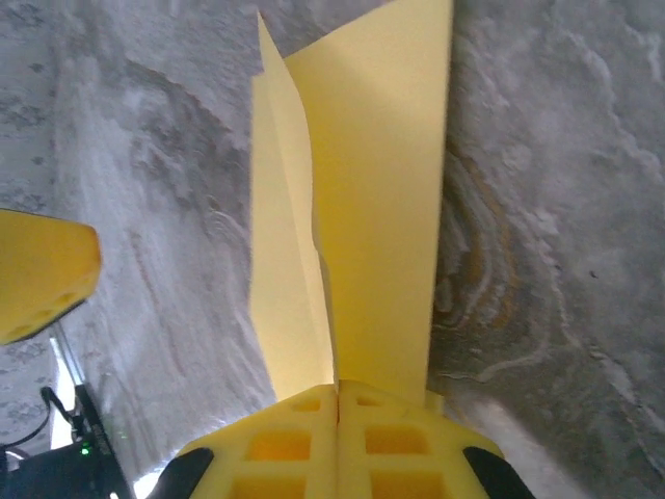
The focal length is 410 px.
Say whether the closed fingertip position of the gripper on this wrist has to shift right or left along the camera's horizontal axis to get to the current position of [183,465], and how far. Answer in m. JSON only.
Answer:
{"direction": "left", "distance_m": 0.023}

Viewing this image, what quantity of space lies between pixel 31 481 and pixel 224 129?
1.217 ft

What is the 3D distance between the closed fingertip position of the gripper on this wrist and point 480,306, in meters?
0.041

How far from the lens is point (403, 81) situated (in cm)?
10.7

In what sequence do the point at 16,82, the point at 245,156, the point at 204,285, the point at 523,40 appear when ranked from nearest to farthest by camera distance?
1. the point at 523,40
2. the point at 245,156
3. the point at 204,285
4. the point at 16,82

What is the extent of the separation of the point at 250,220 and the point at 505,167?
0.110 m

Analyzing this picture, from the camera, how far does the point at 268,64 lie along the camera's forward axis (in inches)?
5.97

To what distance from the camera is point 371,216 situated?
117 millimetres

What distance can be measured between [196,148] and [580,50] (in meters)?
0.175

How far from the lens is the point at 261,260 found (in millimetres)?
165

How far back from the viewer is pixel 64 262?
0.489ft

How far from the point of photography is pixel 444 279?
10.5 cm

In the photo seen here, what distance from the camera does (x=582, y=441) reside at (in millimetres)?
83

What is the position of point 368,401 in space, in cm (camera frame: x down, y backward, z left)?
(3.0, -8.0, -0.7)

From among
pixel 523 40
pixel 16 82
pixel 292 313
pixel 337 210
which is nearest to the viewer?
pixel 523 40

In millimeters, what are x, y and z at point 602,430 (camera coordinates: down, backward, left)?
(36, -80, -54)

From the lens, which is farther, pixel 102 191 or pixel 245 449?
pixel 102 191

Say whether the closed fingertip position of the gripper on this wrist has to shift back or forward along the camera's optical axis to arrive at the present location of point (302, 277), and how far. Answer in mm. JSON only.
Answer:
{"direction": "forward", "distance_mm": 52}

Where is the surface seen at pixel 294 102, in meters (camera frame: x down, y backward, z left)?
(-0.051, -0.139, 0.013)

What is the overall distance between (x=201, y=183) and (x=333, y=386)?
0.150 metres

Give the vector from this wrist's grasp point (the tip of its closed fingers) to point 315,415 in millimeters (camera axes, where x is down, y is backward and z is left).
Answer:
(-5, 19, 4)

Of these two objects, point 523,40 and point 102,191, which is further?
point 102,191

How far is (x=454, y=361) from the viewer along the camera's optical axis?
104mm

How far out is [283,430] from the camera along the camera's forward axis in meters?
0.070

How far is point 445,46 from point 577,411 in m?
0.087

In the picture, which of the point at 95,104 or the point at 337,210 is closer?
the point at 337,210

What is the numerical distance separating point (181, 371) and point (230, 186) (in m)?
0.123
